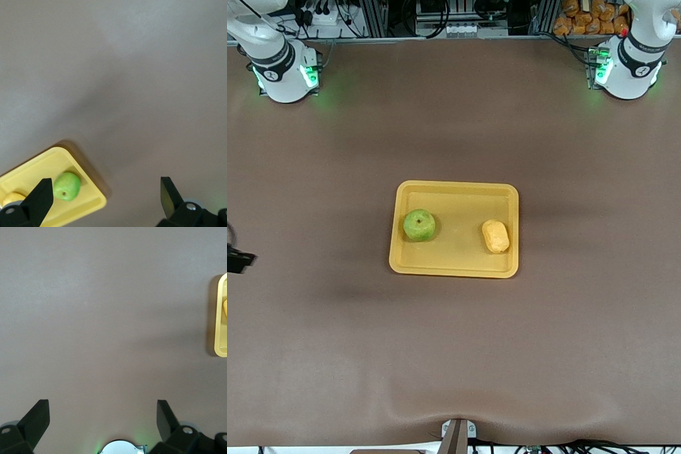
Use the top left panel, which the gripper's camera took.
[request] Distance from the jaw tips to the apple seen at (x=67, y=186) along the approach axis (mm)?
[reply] 347 mm
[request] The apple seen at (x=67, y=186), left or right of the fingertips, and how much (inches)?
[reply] left by 5.4 in
